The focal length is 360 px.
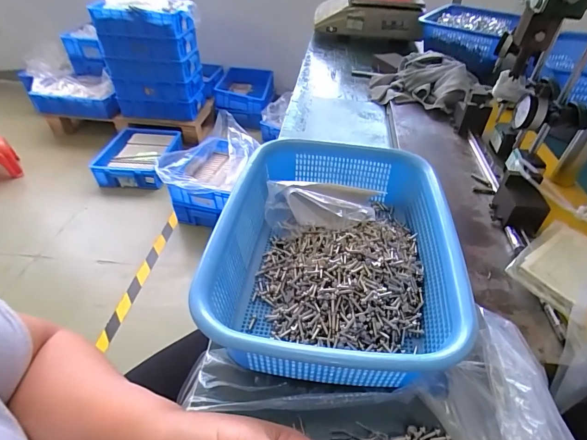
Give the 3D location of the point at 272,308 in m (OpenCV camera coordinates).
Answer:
(-0.018, 0.084, 0.334)

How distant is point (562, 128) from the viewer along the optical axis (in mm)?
651

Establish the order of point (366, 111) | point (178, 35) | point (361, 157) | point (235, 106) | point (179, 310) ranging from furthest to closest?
1. point (235, 106)
2. point (178, 35)
3. point (179, 310)
4. point (366, 111)
5. point (361, 157)

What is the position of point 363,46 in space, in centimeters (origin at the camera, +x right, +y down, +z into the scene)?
(20.5, -49.3, 105.5)

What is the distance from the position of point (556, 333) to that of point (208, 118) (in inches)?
90.89

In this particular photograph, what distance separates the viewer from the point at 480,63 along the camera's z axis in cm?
87.9

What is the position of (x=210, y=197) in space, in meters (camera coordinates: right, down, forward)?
(-0.336, -0.087, 1.528)

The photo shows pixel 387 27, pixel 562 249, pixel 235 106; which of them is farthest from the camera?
pixel 235 106

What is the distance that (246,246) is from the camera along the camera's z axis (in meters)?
0.371

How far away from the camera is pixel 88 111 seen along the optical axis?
2.358 m

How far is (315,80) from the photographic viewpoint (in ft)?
2.810

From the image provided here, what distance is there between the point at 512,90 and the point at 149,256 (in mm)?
1426

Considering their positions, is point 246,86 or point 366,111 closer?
point 366,111

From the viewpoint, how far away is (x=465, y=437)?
242 millimetres

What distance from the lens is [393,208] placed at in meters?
0.449

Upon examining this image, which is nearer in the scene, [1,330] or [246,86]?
[1,330]

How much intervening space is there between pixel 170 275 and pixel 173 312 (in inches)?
6.92

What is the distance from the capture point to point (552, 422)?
19.3cm

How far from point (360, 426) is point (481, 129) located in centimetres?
52.5

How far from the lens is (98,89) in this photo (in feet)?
7.424

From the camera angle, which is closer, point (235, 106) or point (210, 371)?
point (210, 371)

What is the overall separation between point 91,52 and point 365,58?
7.274 ft

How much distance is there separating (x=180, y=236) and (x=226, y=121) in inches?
24.69
